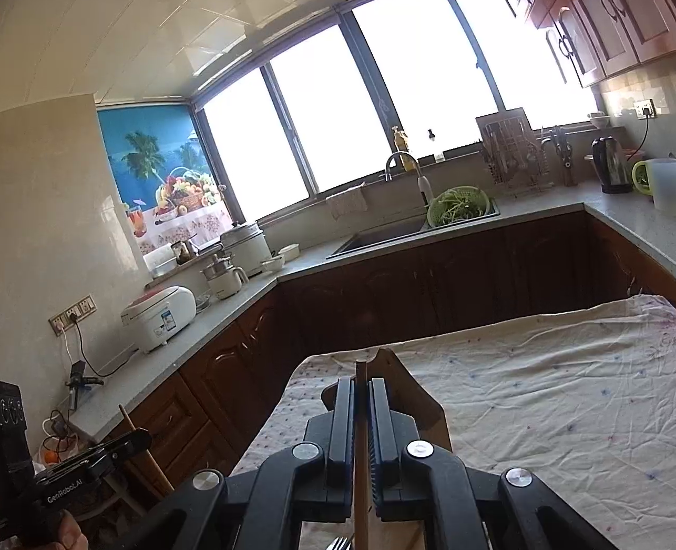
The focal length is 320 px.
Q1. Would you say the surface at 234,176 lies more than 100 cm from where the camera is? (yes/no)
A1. yes

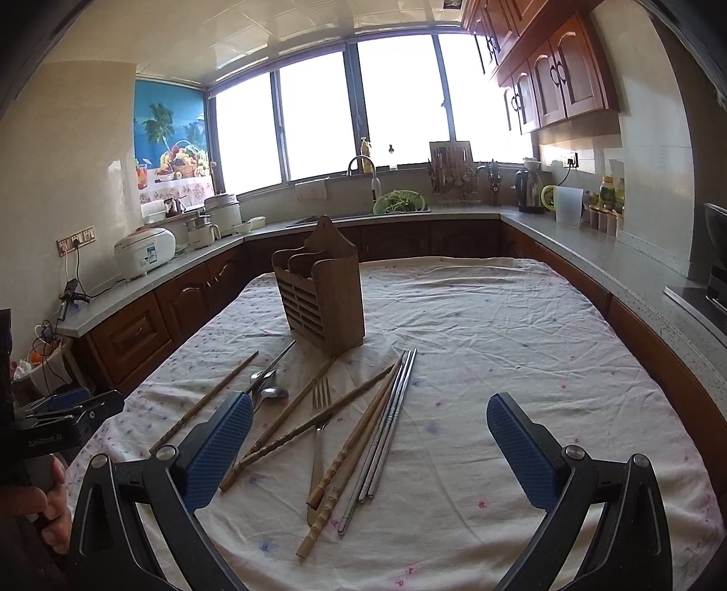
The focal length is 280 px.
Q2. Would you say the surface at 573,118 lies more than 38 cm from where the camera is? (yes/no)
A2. yes

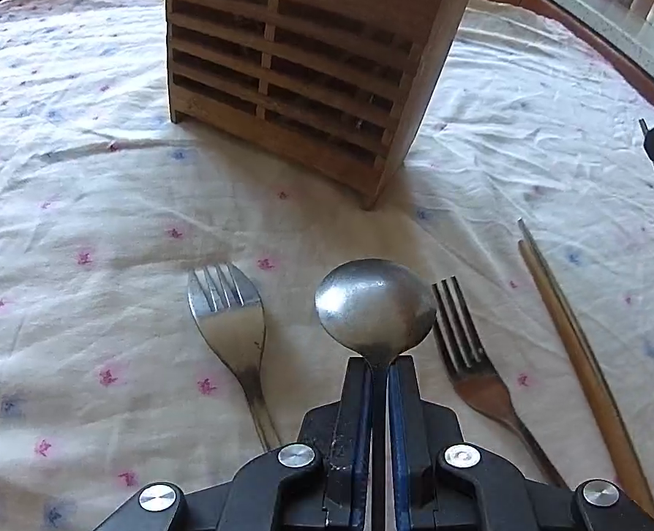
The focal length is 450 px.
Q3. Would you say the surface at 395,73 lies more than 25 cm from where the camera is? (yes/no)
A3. no

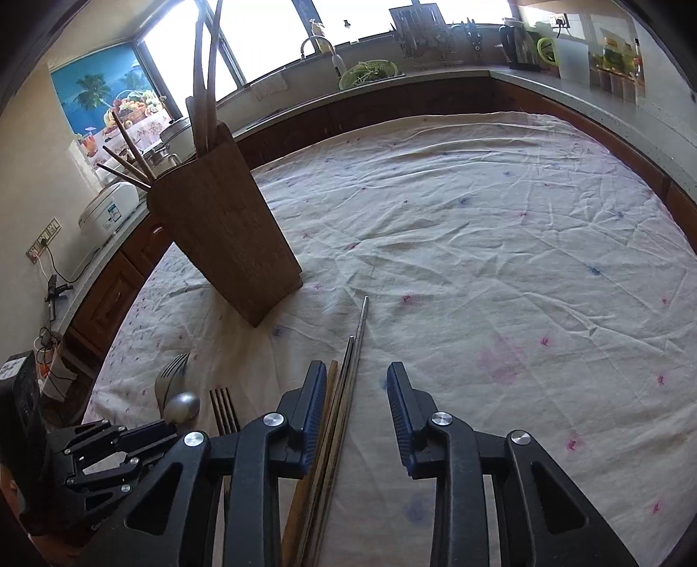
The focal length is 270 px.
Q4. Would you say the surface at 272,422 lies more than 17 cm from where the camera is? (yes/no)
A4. no

